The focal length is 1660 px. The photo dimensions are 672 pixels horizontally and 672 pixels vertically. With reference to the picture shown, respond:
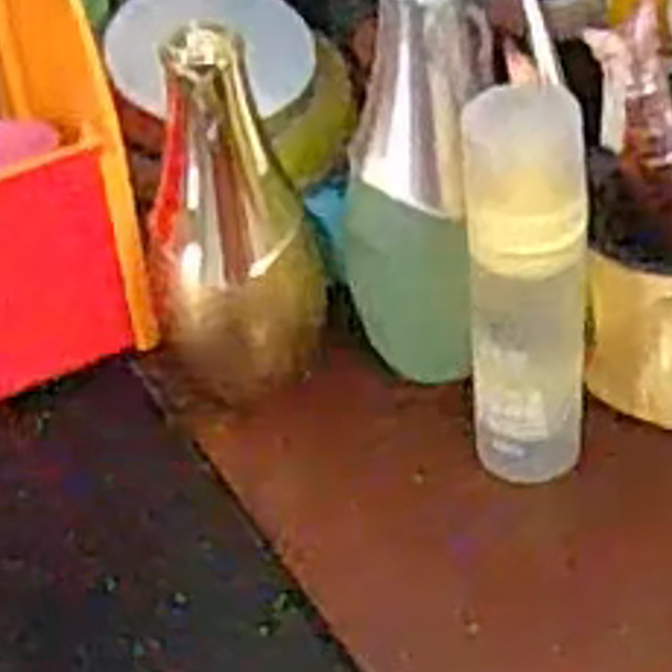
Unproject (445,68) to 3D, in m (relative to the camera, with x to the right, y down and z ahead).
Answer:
(0.033, -0.082, 0.511)

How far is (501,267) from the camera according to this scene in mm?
495

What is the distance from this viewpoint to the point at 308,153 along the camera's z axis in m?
0.594

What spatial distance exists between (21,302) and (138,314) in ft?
0.141

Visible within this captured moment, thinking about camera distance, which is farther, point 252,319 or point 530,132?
point 252,319

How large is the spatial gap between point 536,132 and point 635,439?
0.438ft

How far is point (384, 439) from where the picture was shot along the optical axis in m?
0.568

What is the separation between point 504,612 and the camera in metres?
0.563

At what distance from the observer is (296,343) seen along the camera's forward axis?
558 millimetres

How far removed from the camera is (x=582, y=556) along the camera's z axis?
0.564 meters

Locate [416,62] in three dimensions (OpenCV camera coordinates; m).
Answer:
(0.024, -0.083, 0.510)

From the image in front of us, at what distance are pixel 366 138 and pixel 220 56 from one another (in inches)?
2.14

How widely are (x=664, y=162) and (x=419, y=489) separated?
0.447ft

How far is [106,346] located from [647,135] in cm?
19.9

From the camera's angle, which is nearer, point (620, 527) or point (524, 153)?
point (524, 153)

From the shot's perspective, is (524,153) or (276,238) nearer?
(524,153)

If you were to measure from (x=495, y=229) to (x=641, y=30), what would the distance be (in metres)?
0.081

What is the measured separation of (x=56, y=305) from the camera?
0.571 m

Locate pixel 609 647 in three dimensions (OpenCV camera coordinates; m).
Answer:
(0.092, 0.105, 0.563)

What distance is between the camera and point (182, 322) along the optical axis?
54.7 cm

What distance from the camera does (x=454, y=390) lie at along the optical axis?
0.559 metres
